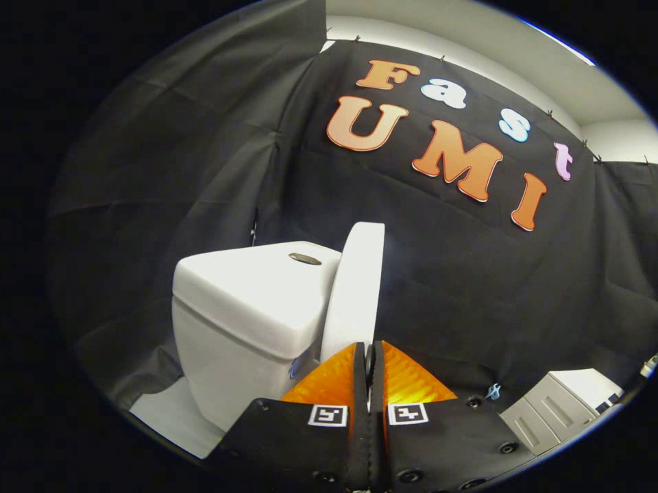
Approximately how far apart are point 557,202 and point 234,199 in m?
1.663

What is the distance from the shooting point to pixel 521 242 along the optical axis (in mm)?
814

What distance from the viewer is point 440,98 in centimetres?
83.4

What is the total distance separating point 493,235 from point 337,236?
75.0cm

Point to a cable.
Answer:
(649, 368)

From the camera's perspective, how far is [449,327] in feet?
3.015

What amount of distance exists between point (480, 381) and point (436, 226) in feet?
3.641

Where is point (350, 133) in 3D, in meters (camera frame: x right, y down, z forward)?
(0.079, -0.633, 0.961)

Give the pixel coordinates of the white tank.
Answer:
(247, 300)

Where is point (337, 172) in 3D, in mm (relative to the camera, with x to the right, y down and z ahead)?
(29, -398, 1000)

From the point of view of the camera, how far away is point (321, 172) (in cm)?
102.1

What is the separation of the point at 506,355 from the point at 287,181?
64.87 inches

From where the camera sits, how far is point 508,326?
2.753ft

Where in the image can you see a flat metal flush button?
[305,259]

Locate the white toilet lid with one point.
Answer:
(356, 287)

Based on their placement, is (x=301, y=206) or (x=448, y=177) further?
(x=301, y=206)

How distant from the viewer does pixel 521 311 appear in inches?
32.26

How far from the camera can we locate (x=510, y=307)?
0.839m

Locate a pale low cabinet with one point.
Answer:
(558, 405)

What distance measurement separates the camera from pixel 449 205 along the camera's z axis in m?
0.888

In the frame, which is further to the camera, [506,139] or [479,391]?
[479,391]
